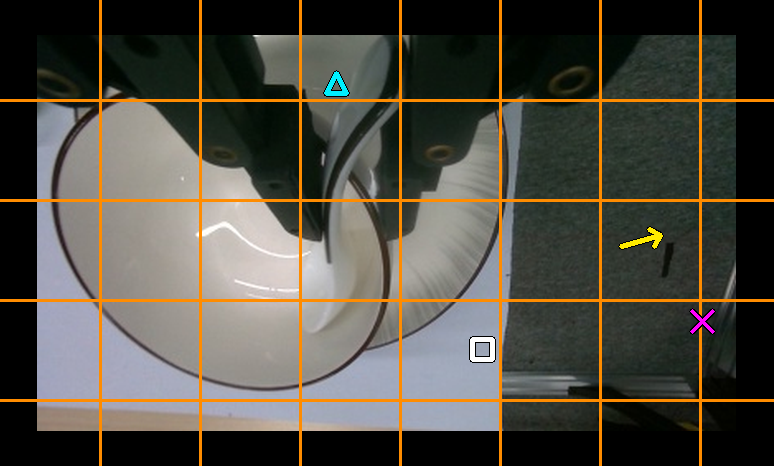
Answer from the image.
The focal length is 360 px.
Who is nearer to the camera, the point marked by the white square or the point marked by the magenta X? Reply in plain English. That's the point marked by the white square.
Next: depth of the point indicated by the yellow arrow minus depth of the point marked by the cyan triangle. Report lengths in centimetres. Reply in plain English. 72.7cm farther.
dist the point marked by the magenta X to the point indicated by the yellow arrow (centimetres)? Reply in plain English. The distance is about 30.4cm.
